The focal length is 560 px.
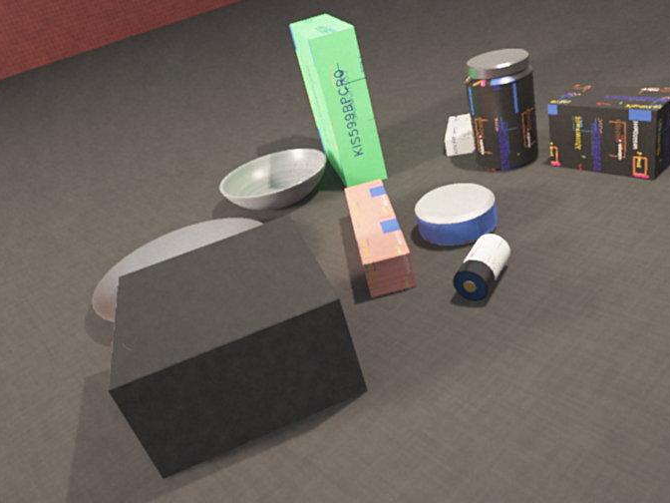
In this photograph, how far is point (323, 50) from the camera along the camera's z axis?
27.02 inches

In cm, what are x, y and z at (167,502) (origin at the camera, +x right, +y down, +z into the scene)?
(-11.7, 17.6, 40.0)

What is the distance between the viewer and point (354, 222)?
23.78 inches

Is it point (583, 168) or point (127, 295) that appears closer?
point (127, 295)

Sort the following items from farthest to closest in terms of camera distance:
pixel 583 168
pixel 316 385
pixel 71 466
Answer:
1. pixel 583 168
2. pixel 71 466
3. pixel 316 385

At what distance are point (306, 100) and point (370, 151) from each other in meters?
0.542

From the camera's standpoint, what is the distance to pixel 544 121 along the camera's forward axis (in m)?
0.814

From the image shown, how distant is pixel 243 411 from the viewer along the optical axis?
1.358ft

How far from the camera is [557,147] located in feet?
2.190

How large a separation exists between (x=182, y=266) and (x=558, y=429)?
327 mm

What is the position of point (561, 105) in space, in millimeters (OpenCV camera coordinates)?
(260, -167, 636)

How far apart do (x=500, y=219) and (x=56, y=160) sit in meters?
1.117

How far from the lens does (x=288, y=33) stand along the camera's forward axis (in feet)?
7.124

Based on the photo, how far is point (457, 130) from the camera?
79.9cm

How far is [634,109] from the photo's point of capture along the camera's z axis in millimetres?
576

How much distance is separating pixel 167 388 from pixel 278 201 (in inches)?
15.40

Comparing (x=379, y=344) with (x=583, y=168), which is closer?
(x=379, y=344)
